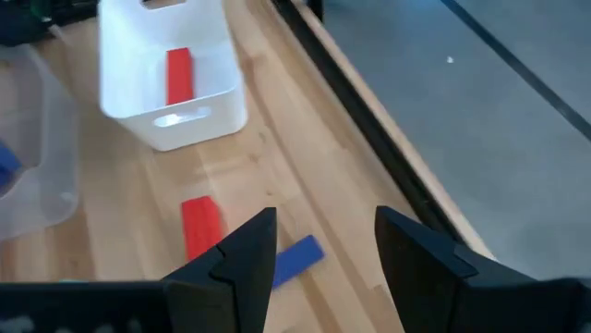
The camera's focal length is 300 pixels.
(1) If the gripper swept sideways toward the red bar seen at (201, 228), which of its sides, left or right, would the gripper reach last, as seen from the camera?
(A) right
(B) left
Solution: B
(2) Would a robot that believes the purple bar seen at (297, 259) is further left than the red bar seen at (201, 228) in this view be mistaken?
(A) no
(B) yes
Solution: B
